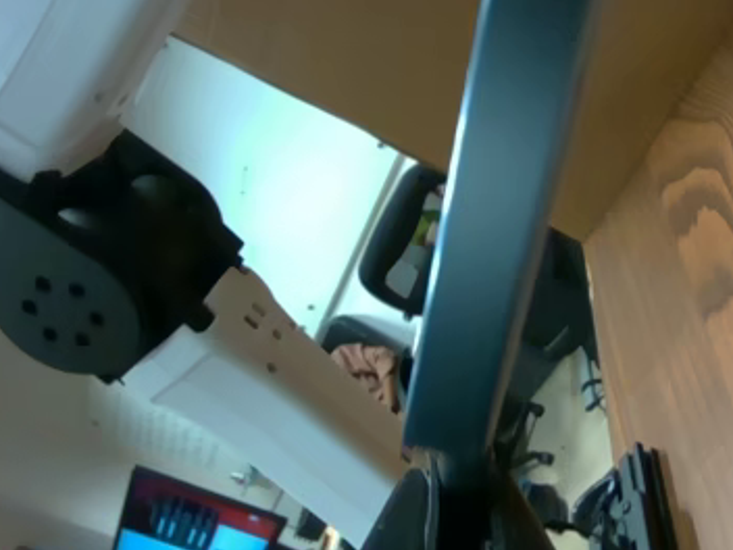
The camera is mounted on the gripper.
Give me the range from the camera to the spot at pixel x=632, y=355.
~0.59 m

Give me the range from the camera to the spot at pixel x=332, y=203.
~2.53 m

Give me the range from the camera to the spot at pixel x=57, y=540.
~3.81 m

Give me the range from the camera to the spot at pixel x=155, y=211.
~0.30 m

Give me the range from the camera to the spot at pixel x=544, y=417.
~2.68 m

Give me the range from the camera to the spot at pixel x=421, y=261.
~1.78 m

